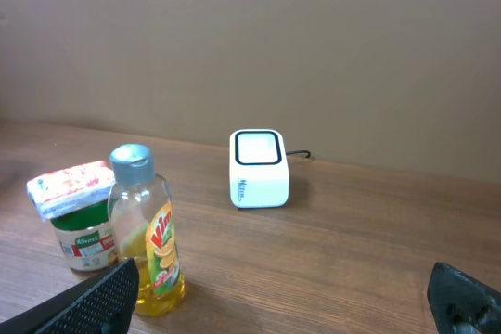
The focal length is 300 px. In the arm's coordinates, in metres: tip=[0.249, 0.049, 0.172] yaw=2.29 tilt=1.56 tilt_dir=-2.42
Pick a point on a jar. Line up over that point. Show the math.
Jar: at (83, 227)
Where the gripper would land: below the picture
Gap right in the picture: about -0.200 m
Gap up in the picture: about 0.175 m
Picture right, in the arm's axes = (cos(yaw), sin(yaw)) = (cos(2.29), sin(2.29)) = (-0.659, 0.752)
Picture up, in the arm's axes = (-sin(yaw), cos(yaw)) = (-0.752, -0.659)
Move = gap right * picture right + gap up * picture up = -0.200 * (-0.659, 0.752) + 0.175 * (-0.752, -0.659) = (0.000, -0.266) m
New position = tip + move = (0.249, 0.049) + (0.000, -0.266) = (0.249, -0.217) m
Length of the move = sqrt(0.000^2 + (-0.266)^2) = 0.266 m
Already lined up (within 0.02 m)? 0.266 >= 0.02, so no
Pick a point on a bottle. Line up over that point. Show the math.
Bottle: at (139, 203)
Where the gripper would land: below the picture
Gap right in the picture: about -0.116 m
Gap up in the picture: about 0.135 m
Picture right, in the arm's axes = (cos(yaw), sin(yaw)) = (cos(2.29), sin(2.29)) = (-0.659, 0.752)
Picture up, in the arm's axes = (-sin(yaw), cos(yaw)) = (-0.752, -0.659)
Move = gap right * picture right + gap up * picture up = -0.116 * (-0.659, 0.752) + 0.135 * (-0.752, -0.659) = (-0.025, -0.176) m
New position = tip + move = (0.249, 0.049) + (-0.025, -0.176) = (0.224, -0.127) m
Length of the move = sqrt((-0.025)^2 + (-0.176)^2) = 0.178 m
Already lined up (within 0.02 m)? 0.178 >= 0.02, so no
